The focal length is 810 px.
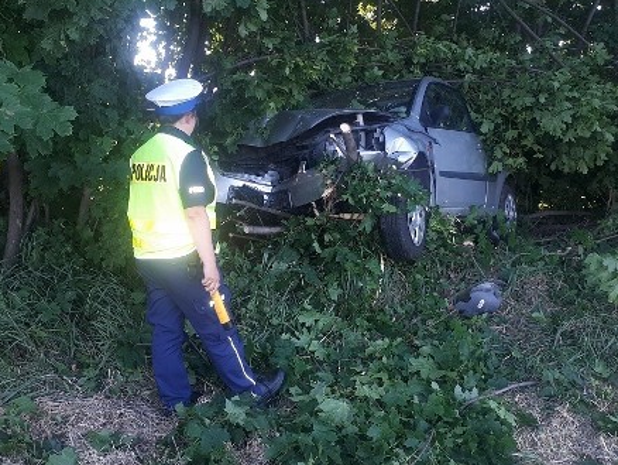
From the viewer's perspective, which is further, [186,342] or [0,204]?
[0,204]

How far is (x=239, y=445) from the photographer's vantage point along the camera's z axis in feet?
13.8

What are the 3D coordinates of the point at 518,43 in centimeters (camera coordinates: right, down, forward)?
(234, -211, 889)

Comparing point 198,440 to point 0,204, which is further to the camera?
point 0,204

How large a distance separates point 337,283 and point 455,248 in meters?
1.38

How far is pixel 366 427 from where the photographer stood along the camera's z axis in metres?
4.12

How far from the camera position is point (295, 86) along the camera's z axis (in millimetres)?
6595

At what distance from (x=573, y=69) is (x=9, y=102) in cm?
541

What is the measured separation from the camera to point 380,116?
6.59 m

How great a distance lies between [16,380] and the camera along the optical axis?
15.6 ft

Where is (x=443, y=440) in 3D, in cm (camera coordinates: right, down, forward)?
(67, 103, 406)

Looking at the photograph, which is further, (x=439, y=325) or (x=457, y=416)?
(x=439, y=325)

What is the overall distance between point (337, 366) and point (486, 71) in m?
4.29

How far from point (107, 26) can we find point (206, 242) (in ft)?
5.89

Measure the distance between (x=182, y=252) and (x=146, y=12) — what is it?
1.70 metres

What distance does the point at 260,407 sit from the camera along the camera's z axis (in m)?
4.48

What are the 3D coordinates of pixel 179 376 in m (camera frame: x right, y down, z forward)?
(-0.72, 0.80, 4.60)

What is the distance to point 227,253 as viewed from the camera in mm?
6047

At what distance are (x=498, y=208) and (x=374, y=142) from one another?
254cm

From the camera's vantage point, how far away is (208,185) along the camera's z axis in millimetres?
4295

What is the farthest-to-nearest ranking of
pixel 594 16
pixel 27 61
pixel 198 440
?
pixel 594 16, pixel 27 61, pixel 198 440

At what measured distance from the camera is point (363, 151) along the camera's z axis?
245 inches

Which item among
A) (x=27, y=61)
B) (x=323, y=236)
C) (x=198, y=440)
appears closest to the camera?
(x=198, y=440)
